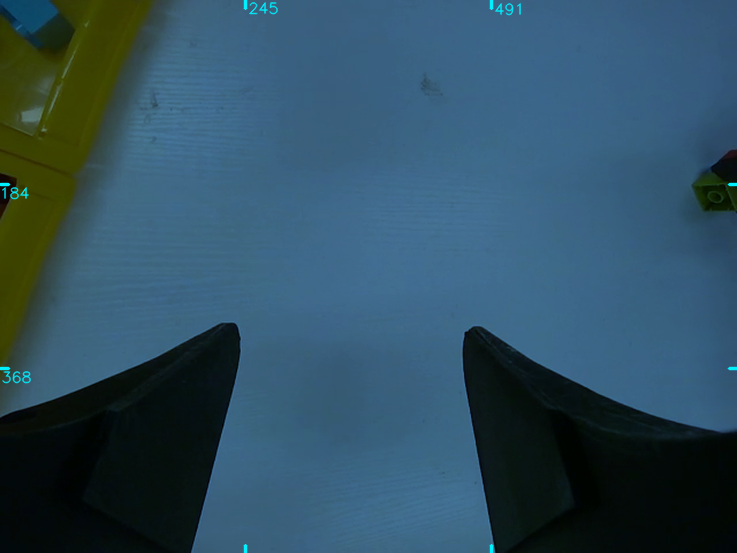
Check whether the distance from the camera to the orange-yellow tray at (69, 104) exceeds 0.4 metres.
No
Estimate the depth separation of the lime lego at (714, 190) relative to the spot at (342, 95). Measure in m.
0.088
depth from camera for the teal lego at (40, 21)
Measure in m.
0.234
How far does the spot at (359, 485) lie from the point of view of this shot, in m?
0.365
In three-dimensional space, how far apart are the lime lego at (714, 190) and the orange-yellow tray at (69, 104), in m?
0.505
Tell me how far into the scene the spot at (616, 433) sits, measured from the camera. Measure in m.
0.062
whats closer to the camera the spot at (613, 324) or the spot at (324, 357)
spot at (324, 357)
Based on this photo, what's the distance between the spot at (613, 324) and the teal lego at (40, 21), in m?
0.475
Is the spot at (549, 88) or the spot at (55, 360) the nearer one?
spot at (55, 360)
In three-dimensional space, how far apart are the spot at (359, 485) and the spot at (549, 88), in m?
0.359
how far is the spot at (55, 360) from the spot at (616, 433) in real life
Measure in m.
0.329
